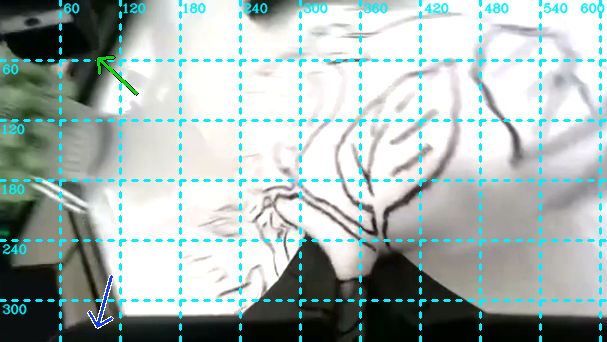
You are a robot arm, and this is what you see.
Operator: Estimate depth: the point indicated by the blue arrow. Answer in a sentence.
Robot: The camera is separated from the point indicated by the blue arrow by 34 millimeters.
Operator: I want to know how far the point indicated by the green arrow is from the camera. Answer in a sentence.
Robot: From the look of it, the point indicated by the green arrow is 440 millimeters from the camera.
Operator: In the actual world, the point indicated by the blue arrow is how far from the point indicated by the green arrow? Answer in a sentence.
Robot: A string stretched from the point indicated by the blue arrow to the point indicated by the green arrow would measure 490 millimeters.
